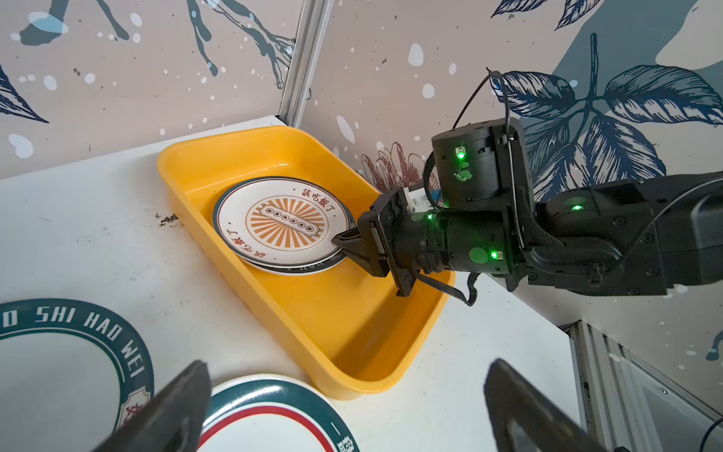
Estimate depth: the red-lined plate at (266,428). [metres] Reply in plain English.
The depth at the red-lined plate at (266,428) is 0.252m.
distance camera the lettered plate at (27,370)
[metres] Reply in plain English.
The range from the camera to the lettered plate at (27,370) is 0.208m.
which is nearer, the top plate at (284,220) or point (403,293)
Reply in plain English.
The nearer to the camera, of the top plate at (284,220) and point (403,293), is point (403,293).
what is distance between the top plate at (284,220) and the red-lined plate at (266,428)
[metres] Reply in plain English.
A straight line from the top plate at (284,220) to the red-lined plate at (266,428) would be 0.225m long.
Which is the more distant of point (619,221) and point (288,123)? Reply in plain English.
Seen from the camera, of point (619,221) and point (288,123) the further one is point (288,123).
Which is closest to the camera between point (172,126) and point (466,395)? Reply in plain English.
Of point (172,126) and point (466,395), nearest the camera position is point (466,395).
